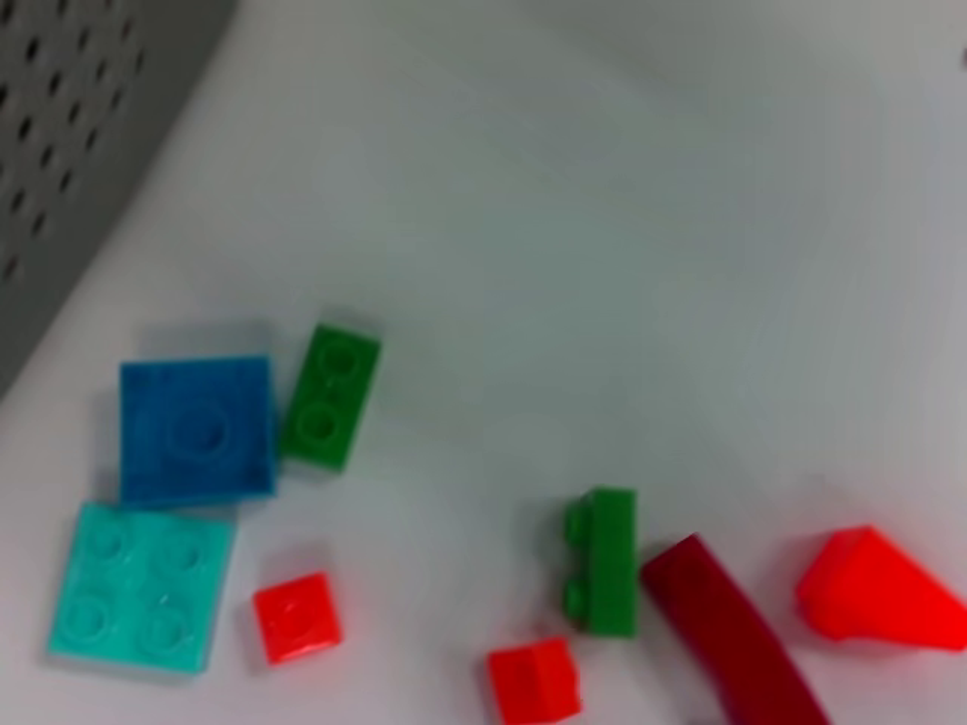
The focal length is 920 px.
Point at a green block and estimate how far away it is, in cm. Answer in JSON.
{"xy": [330, 396], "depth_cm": 20.4}
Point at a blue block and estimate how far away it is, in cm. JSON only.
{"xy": [198, 428], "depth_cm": 20.0}
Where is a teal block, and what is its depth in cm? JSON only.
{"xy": [141, 586], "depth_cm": 19.1}
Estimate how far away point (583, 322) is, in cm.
22.1
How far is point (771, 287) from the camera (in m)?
0.23
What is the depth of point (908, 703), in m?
0.21
